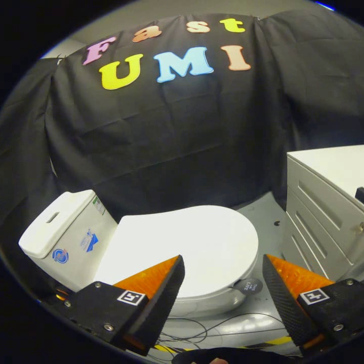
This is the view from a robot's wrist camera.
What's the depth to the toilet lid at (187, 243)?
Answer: approximately 40 cm
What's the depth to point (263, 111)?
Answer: approximately 95 cm
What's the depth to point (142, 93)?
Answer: approximately 90 cm
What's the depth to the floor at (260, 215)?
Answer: approximately 98 cm
